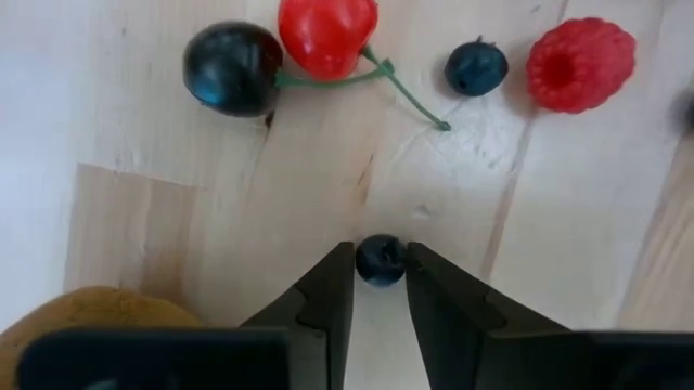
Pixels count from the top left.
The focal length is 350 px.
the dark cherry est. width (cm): 2
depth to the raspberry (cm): 8
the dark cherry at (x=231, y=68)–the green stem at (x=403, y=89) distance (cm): 5
